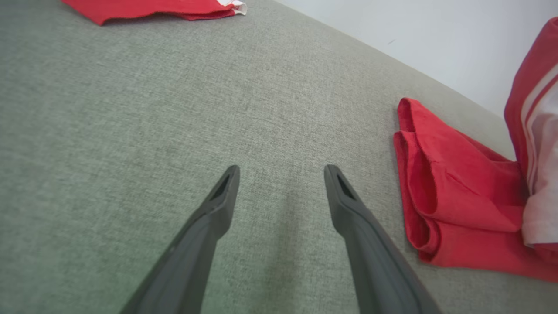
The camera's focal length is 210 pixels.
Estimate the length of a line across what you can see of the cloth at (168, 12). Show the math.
Actual span ≈ 14.2 cm
Endpoints: (79, 12), (246, 12)
Span in pixels = 246 - 79 = 167 px
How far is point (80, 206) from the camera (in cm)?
8.9
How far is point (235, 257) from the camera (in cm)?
10.1
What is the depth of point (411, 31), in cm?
50.2
